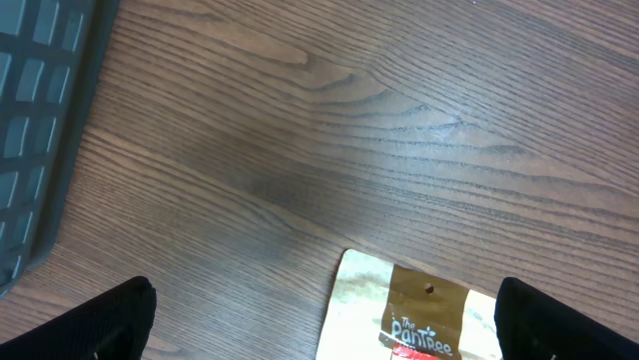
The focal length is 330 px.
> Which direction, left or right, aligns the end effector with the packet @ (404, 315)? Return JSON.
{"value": "right"}
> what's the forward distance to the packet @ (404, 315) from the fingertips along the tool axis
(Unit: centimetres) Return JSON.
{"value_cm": 13.1}
